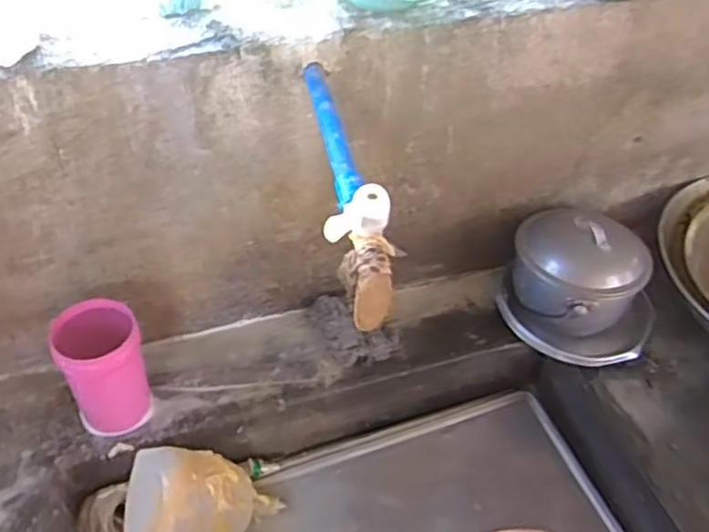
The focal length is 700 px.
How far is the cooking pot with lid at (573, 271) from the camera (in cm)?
91.8
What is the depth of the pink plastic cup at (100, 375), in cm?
78.3
